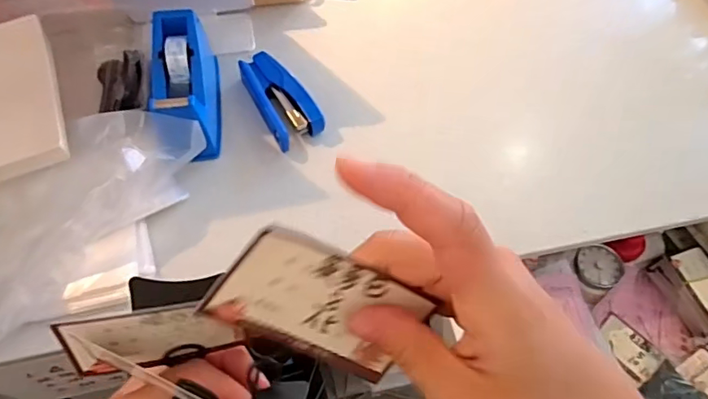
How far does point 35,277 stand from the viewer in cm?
46.2

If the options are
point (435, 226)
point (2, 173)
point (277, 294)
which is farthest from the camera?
point (2, 173)

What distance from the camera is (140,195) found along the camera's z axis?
0.492 meters

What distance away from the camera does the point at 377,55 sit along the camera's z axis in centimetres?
65.8

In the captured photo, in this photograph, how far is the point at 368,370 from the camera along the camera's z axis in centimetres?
22.8

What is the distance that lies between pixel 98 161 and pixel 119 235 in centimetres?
7.3

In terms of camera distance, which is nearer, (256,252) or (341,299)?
(256,252)

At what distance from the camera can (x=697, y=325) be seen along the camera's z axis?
594 mm

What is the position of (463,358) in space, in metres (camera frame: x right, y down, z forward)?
(0.042, 0.061, 0.201)

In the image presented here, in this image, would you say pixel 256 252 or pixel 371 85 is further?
pixel 371 85

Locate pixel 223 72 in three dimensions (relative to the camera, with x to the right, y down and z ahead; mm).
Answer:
(-150, -145, 601)

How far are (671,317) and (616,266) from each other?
88 millimetres

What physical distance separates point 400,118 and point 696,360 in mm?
430

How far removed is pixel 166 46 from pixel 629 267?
579mm

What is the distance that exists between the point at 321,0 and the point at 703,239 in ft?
1.773

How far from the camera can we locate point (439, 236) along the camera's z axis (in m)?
0.168

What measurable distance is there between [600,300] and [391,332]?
48.6cm

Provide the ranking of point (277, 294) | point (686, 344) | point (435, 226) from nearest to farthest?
1. point (435, 226)
2. point (277, 294)
3. point (686, 344)

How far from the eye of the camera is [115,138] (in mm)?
463

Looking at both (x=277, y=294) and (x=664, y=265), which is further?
(x=664, y=265)

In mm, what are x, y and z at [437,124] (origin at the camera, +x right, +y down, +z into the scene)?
(106, -94, 662)

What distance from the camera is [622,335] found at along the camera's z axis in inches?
23.86

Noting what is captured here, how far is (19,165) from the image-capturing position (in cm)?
44.9
